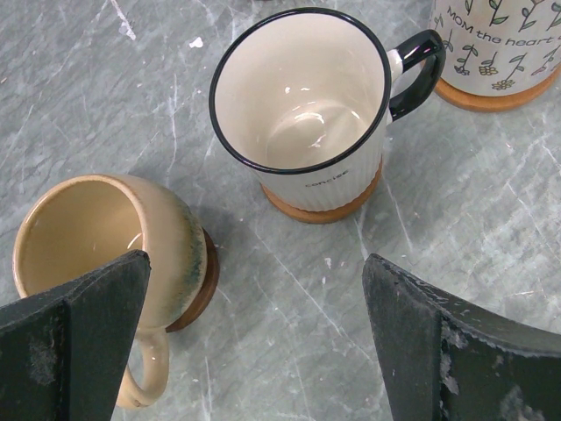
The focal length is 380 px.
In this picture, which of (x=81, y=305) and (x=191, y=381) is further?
(x=191, y=381)

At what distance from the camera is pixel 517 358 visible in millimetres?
57

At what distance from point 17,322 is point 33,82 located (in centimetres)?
37.7

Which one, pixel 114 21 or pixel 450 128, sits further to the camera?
pixel 114 21

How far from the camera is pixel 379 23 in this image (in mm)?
298

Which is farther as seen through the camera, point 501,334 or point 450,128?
point 450,128

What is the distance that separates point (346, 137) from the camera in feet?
0.763

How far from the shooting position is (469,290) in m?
0.241

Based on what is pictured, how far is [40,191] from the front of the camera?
0.331 m

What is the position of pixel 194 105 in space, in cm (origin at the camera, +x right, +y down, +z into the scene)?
(-7.3, -8.8, 31.7)

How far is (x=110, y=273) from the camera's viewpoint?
0.113 m

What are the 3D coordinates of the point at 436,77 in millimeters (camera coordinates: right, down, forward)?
(85, -73, 209)

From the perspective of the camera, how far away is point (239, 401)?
0.255 metres

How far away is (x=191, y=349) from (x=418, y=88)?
0.228 metres

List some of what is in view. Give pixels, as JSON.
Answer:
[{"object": "dark coaster", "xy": [210, 276]}]

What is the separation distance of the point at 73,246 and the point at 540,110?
321 millimetres

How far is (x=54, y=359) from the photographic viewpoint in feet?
0.273

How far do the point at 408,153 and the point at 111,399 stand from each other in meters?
0.233
